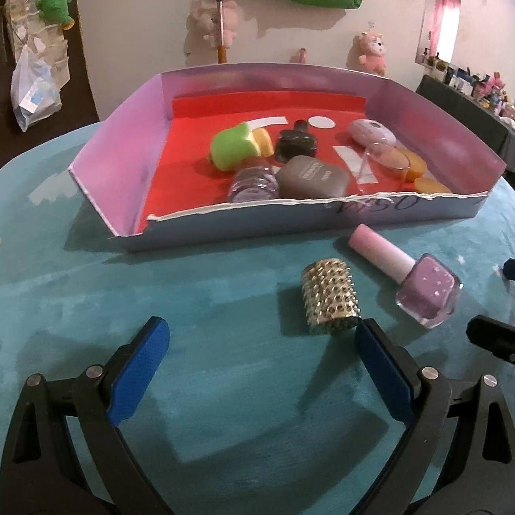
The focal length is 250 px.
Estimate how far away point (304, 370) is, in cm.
10.4
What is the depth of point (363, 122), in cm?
21.5
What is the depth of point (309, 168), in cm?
16.2
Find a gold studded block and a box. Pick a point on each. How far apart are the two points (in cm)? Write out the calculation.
Gold studded block: pixel (329, 297), depth ≈ 10.8 cm
Box: pixel (114, 168), depth ≈ 12.9 cm
Difference across the image ≈ 14.5 cm
Depth difference = 12.9 − 10.8 = 2.1 cm
Straight-line distance = √(difference across the image² + depth difference²) = √(14.5² + 2.1²) = 14.7 cm
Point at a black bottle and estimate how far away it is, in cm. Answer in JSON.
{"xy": [294, 142], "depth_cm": 18.7}
